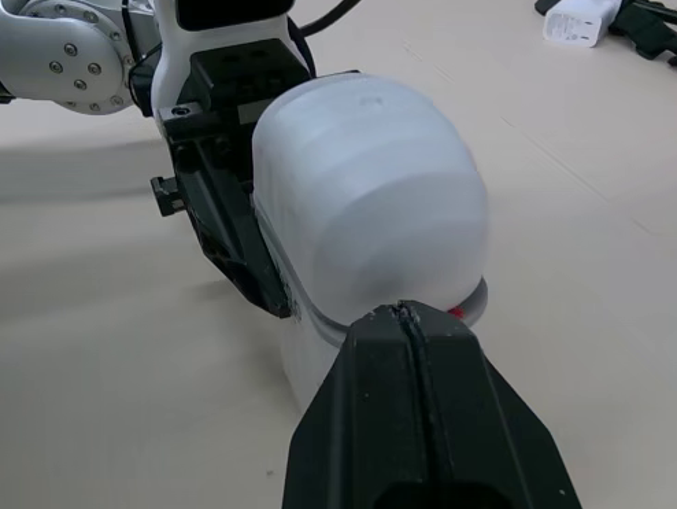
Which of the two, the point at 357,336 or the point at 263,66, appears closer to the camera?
the point at 357,336

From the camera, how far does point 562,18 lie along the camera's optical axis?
1.546 feet

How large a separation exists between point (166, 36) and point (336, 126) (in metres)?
0.111

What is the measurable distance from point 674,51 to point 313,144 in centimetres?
45.4

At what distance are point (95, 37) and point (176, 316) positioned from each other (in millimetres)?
135

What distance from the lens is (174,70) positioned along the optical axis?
0.662 ft

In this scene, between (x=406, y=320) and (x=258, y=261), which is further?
(x=258, y=261)

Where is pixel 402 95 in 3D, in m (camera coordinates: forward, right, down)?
(0.123, 0.014, -0.036)

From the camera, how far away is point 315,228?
10.9 cm

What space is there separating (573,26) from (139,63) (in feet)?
1.275

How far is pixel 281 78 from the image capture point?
191 millimetres

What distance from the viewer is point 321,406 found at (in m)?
0.069

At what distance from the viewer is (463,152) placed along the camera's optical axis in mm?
115

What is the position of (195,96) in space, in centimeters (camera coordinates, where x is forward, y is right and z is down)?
(19.8, -5.2, -5.7)

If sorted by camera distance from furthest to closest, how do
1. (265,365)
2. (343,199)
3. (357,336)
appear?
(265,365) → (343,199) → (357,336)

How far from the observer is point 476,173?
114 mm

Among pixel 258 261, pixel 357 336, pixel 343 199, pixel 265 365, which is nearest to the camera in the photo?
pixel 357 336

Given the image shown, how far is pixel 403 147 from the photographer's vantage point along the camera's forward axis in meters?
0.110

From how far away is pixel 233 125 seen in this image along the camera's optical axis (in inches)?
7.47

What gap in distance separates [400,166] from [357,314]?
31 millimetres

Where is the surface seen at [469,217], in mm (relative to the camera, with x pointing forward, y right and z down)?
(110, 27, -7)

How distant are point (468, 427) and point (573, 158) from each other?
31.2 centimetres
